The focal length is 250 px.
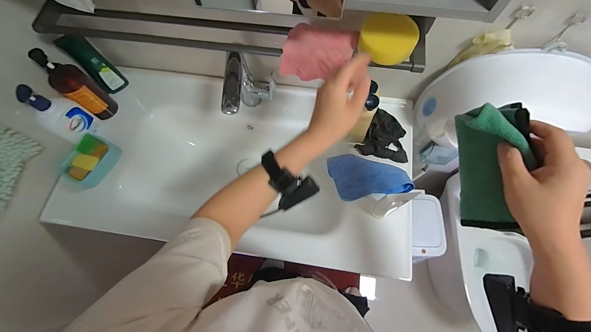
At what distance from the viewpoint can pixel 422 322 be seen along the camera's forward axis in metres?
1.343

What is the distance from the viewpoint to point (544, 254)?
26.3 centimetres

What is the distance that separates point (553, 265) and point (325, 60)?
419 mm

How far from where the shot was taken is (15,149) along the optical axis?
1.685 ft

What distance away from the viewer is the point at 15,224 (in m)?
0.582

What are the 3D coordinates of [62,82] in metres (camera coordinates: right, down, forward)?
(-0.554, -0.199, 0.600)

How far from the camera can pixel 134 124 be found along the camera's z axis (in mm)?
721

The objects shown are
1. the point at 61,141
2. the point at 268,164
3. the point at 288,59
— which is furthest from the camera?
the point at 61,141

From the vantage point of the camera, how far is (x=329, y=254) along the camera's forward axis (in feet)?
1.966

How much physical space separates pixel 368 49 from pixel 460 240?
39.55 inches

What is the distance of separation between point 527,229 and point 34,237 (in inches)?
37.95

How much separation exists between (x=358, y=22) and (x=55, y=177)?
2.635ft

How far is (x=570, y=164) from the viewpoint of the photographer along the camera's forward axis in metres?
0.254

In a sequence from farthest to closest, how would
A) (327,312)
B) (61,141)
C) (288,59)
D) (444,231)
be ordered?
1. (444,231)
2. (61,141)
3. (288,59)
4. (327,312)

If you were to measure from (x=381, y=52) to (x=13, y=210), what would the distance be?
860 millimetres

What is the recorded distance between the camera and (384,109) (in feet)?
2.364

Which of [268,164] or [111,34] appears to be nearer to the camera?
[268,164]

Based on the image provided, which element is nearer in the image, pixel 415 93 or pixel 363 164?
pixel 363 164

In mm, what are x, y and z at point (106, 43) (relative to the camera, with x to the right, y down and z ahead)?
(-544, -352, 727)

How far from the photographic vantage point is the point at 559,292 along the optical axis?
0.253 meters

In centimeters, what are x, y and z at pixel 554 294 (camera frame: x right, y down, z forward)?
(26.4, 13.1, 25.7)

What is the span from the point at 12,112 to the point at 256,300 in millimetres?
723

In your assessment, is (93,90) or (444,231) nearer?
(93,90)
